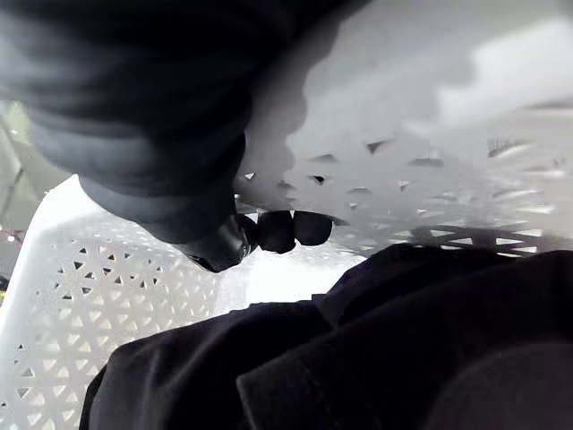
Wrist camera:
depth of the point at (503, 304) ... 62 mm
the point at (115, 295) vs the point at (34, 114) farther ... the point at (115, 295)
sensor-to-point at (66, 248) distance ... 170 mm
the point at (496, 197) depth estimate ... 71 mm
